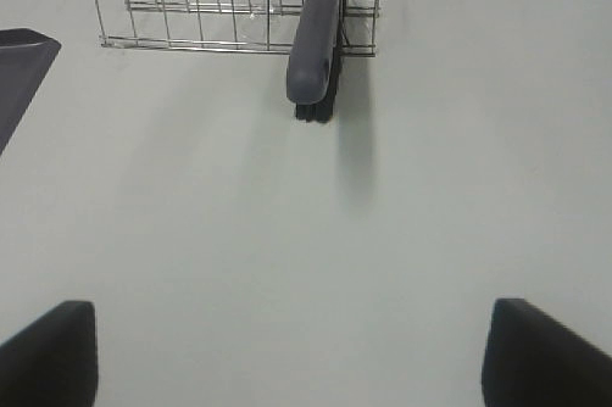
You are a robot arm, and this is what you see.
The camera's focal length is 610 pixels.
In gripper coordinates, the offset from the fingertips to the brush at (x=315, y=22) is 2.6 cm to the right, 2.2 cm up and 36.7 cm forward.
